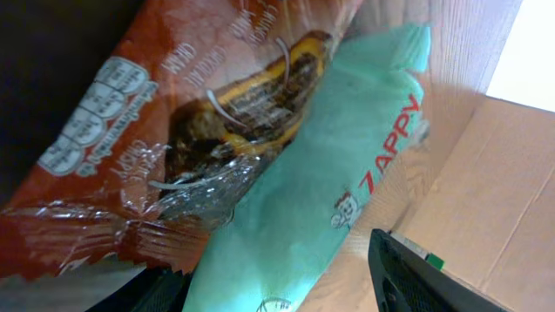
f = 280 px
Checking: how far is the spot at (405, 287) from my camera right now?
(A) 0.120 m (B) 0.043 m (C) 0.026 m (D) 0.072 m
(D)
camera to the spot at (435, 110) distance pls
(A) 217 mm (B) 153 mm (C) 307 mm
(C)
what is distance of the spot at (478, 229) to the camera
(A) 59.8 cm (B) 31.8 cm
(A)
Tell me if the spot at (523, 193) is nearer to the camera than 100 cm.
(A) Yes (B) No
(A)
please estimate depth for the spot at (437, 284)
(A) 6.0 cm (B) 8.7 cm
(A)
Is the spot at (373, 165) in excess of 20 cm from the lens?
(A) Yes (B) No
(B)
